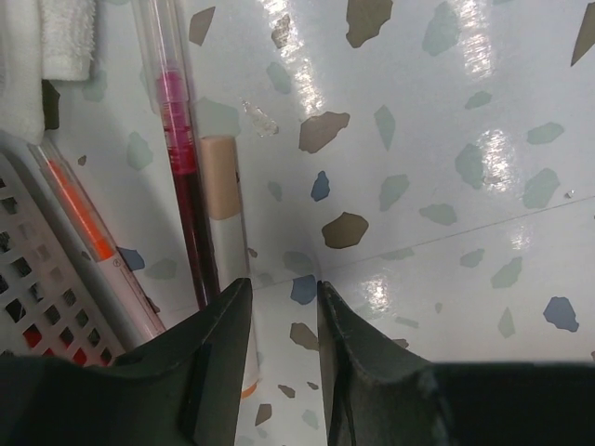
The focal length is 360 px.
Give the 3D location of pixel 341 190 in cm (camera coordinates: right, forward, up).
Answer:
(1.5, 14.0, 1.4)

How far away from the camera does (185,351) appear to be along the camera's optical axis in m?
0.076

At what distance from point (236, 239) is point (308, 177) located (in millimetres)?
39

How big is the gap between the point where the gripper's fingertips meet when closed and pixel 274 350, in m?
0.044

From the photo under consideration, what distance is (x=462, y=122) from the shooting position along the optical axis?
0.413 ft

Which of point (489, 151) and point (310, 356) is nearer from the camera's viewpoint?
point (489, 151)

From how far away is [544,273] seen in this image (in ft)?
0.469

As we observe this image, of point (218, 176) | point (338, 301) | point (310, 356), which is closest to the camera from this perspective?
point (338, 301)

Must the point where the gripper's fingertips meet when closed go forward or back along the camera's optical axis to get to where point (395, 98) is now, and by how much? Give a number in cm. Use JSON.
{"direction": "back", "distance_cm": 2.2}

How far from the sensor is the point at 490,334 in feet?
0.514

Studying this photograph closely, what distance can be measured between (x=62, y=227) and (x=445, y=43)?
0.171 m

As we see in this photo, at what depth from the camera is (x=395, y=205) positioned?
0.140 metres

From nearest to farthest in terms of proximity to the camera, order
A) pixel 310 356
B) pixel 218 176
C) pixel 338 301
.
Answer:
pixel 338 301, pixel 218 176, pixel 310 356

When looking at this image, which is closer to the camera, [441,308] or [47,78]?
[47,78]

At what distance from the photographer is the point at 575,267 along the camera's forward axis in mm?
141

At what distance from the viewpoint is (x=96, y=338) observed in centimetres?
15.6

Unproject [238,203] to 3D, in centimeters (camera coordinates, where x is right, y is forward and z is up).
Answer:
(-2.6, 14.3, 0.9)

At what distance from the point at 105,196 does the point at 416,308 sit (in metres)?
0.141

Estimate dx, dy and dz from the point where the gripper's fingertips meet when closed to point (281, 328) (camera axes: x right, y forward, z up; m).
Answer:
(-0.002, 0.020, -0.023)

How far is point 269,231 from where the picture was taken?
0.151m

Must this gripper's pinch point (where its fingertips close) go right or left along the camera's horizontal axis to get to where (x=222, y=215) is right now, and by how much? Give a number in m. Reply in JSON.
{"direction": "left", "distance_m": 0.023}

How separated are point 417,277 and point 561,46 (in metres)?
0.093

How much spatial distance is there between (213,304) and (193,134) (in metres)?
0.067

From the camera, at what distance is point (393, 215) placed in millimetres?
142

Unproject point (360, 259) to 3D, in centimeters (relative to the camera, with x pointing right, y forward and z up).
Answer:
(2.3, 15.0, -1.4)

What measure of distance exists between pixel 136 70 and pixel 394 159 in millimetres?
101

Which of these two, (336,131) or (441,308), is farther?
(441,308)
